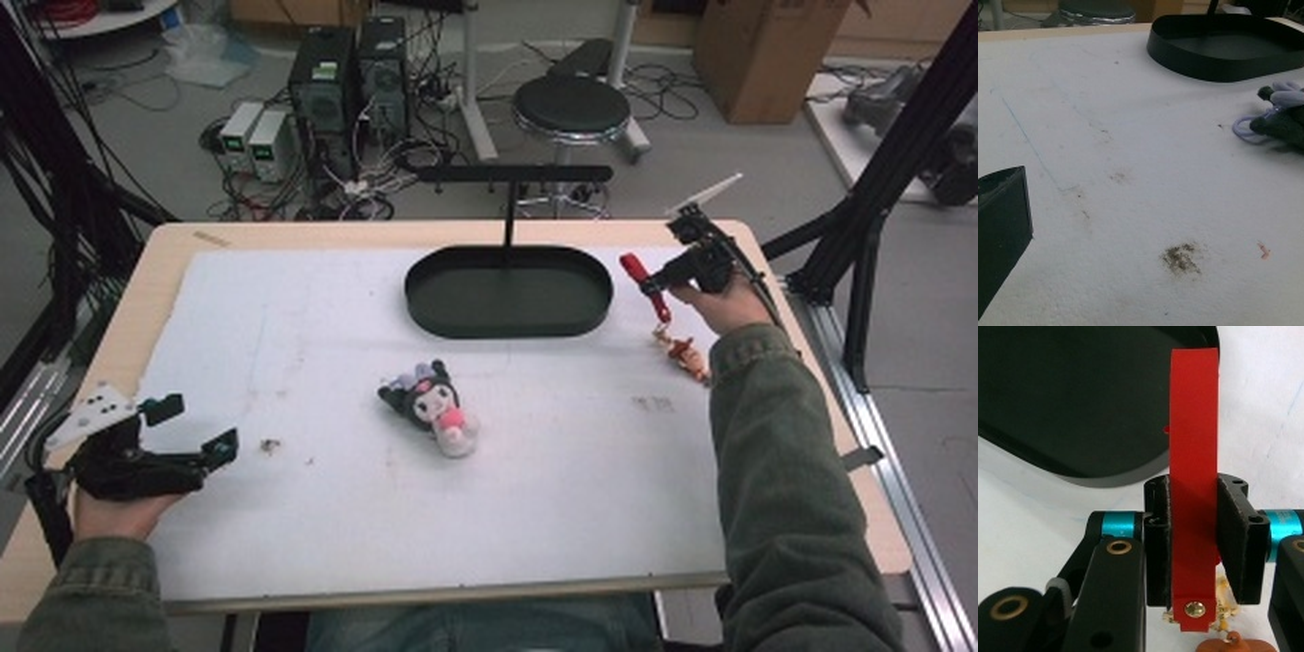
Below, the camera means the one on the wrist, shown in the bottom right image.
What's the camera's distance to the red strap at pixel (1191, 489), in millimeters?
95 millimeters
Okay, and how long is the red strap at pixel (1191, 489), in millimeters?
87 millimeters
